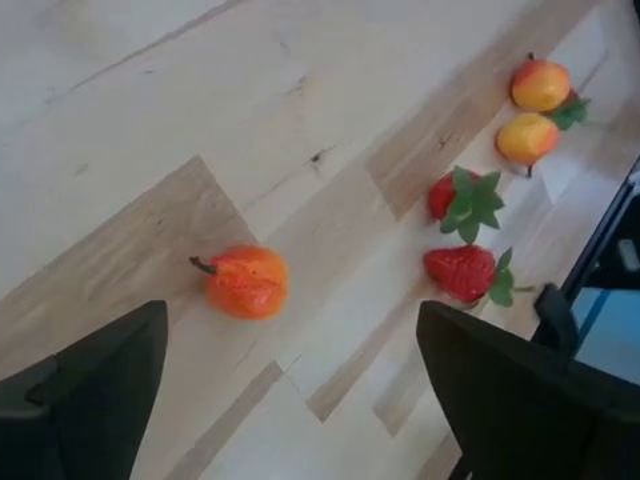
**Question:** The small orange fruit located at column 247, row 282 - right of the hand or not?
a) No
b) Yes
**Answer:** a)

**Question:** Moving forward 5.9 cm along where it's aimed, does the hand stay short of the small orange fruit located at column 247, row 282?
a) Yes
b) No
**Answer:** b)

